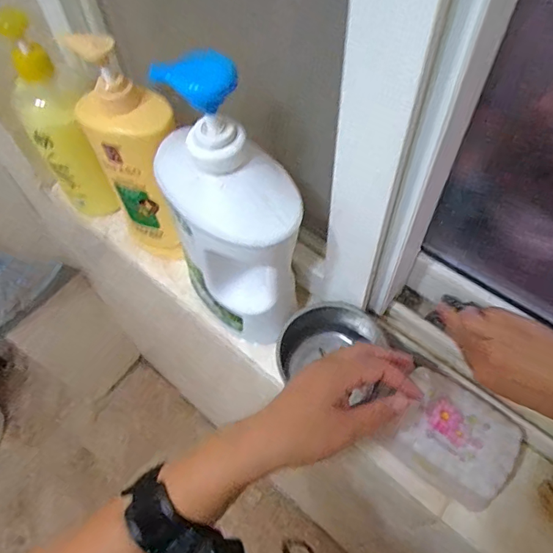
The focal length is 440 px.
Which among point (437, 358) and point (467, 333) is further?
point (437, 358)

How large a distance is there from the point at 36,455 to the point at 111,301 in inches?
25.53

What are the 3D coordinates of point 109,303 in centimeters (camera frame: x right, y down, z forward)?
(-47.6, 7.7, 126.7)

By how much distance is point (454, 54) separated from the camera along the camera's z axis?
0.756 ft

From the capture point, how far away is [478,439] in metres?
0.39

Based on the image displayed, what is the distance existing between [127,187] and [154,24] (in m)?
0.19

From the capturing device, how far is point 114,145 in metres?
0.39

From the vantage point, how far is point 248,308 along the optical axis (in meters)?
0.43

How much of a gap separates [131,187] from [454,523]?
1.402 ft

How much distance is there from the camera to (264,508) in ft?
3.85

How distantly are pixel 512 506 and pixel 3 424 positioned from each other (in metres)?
1.53

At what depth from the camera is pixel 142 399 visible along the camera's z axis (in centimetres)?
150.7

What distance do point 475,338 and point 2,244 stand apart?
0.90 m

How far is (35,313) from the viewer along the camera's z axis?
3.431ft

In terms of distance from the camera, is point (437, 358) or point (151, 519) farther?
point (437, 358)

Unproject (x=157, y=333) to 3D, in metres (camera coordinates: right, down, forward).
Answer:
(-0.399, 0.191, 1.493)

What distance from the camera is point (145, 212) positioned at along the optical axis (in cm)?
46.2

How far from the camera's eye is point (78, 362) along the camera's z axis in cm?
137.7

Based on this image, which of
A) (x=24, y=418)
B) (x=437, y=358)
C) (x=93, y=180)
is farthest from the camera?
(x=24, y=418)

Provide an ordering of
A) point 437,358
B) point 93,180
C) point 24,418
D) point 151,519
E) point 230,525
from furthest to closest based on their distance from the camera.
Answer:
point 24,418, point 230,525, point 93,180, point 437,358, point 151,519

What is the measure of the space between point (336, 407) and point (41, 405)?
1.42 metres

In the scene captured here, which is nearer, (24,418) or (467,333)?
(467,333)

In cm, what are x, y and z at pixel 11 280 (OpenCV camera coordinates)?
(-56.9, 0.8, 95.2)
